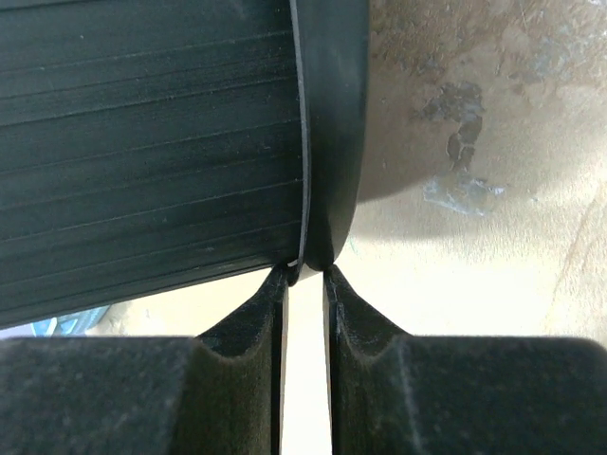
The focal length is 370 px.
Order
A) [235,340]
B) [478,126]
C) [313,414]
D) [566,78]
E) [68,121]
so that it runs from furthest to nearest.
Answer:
[313,414]
[478,126]
[566,78]
[68,121]
[235,340]

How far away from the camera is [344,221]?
0.424 ft

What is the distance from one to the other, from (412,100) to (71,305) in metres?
0.169

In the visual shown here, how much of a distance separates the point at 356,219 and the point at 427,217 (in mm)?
43

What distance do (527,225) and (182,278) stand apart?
0.460 ft

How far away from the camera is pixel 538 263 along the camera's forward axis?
0.154 m

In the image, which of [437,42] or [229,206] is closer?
[229,206]

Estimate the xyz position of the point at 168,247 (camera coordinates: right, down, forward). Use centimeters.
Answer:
(-4.8, 0.5, 12.7)

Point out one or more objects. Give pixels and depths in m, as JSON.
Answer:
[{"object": "bin", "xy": [143, 142], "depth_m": 0.110}]

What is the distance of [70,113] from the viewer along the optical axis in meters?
0.104

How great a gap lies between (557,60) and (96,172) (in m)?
0.166

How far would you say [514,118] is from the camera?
150 millimetres

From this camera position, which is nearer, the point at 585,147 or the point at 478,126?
the point at 585,147

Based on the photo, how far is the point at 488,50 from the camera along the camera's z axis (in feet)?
0.496

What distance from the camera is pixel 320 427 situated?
0.273 metres

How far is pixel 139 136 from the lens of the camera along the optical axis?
0.109 m

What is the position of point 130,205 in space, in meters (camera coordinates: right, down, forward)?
(-0.057, -0.009, 0.118)

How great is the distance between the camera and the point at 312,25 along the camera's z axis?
8.8 cm
